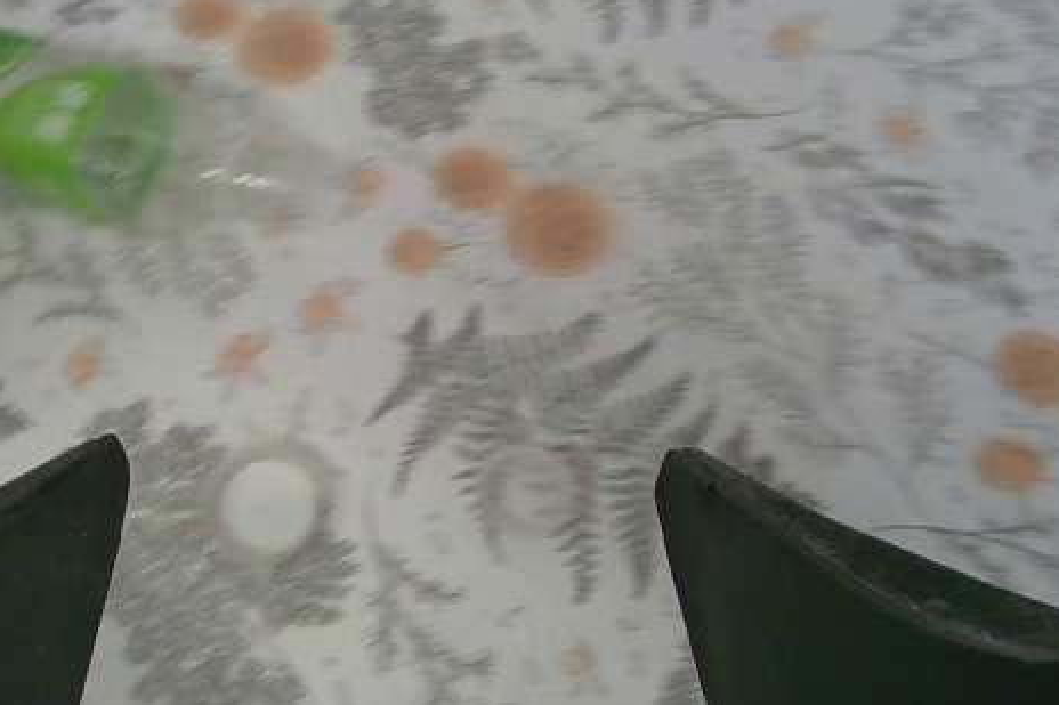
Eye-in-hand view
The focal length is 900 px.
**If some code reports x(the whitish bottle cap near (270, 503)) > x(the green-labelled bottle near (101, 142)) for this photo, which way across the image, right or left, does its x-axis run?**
right

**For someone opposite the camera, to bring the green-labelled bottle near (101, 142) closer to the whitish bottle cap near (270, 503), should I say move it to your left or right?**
left

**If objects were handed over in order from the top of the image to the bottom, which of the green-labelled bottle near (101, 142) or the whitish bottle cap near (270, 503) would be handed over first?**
the green-labelled bottle

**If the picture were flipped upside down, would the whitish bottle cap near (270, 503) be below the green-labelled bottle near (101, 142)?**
no

